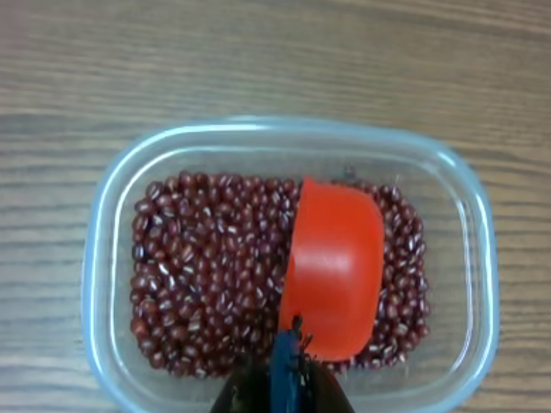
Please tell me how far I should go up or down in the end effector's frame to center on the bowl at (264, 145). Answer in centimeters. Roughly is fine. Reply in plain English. Nudge it 2 cm up.
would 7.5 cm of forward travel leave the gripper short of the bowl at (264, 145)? yes
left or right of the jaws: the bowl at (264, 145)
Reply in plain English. Going by the photo, left.
